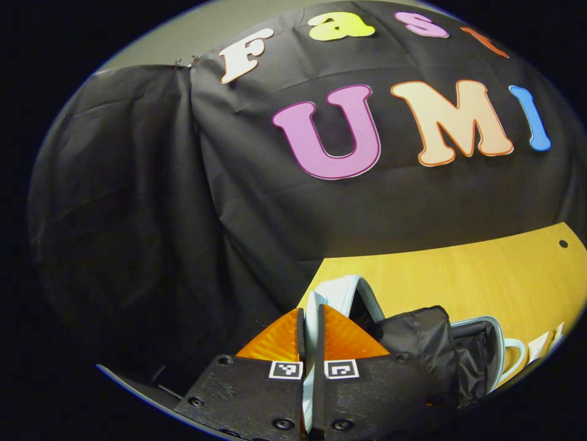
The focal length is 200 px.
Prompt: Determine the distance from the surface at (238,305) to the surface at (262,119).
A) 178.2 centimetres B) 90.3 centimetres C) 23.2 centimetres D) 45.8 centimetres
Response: B)

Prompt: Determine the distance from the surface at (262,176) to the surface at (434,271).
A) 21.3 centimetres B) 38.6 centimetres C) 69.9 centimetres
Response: C)

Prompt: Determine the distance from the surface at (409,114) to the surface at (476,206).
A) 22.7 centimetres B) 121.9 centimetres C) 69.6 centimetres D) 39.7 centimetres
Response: D)

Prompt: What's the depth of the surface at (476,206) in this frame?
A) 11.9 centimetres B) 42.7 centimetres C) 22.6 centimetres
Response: B)

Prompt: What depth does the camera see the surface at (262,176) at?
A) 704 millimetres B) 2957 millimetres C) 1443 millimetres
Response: A)

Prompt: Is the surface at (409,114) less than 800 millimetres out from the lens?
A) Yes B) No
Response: A)

